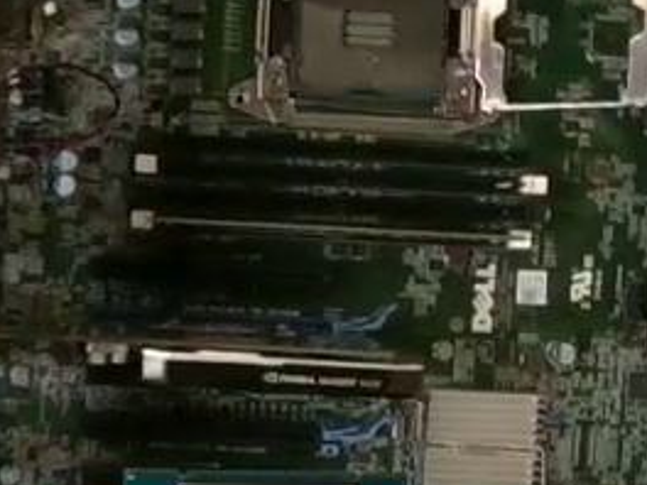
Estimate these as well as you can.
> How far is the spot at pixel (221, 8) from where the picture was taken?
373 millimetres
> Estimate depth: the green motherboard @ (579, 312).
389 millimetres
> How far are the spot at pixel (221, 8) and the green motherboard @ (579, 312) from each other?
180 millimetres
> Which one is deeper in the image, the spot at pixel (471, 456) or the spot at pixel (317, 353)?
the spot at pixel (471, 456)
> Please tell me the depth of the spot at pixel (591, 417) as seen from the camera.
389 millimetres
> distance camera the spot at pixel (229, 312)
371 millimetres
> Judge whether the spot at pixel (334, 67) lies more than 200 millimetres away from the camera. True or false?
true
